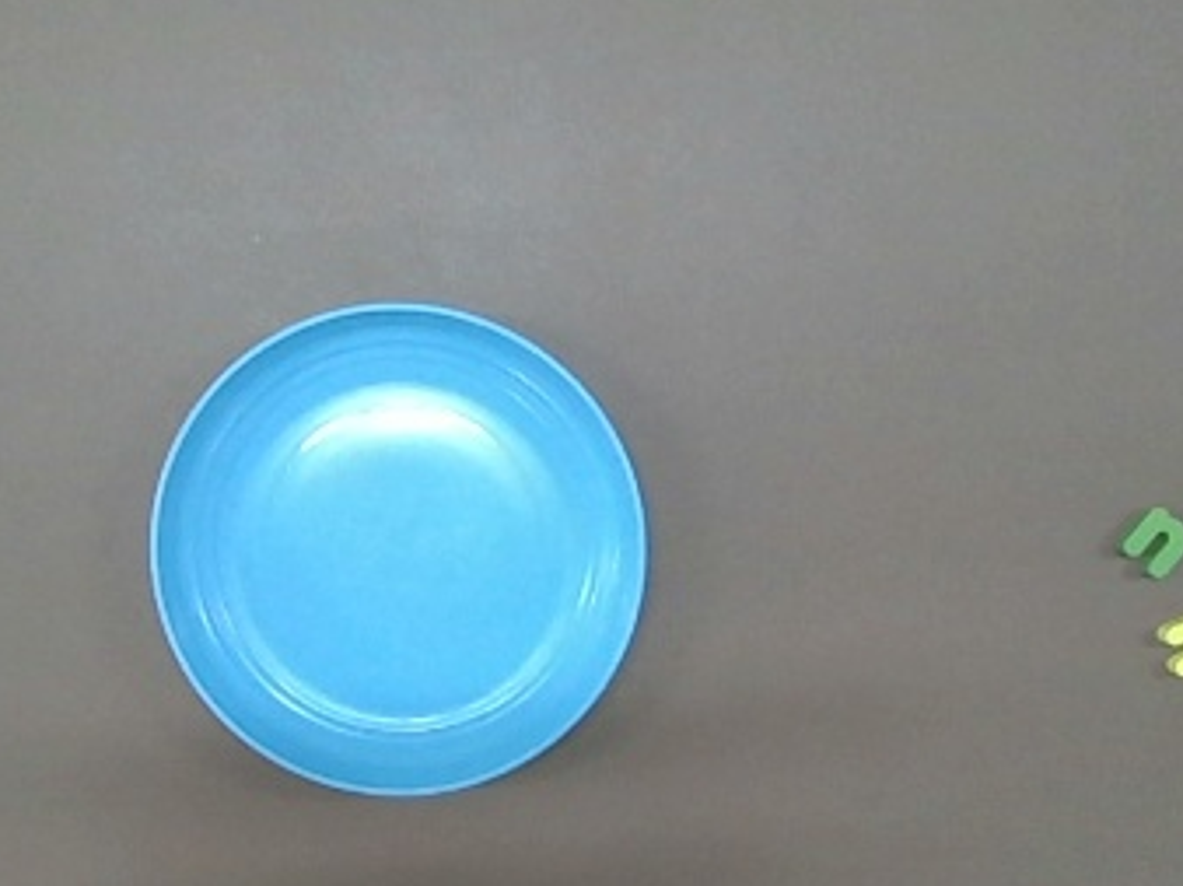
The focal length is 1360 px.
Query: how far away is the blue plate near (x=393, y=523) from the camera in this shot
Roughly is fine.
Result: 56 cm.
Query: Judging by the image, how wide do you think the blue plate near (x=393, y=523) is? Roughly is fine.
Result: 20 cm.
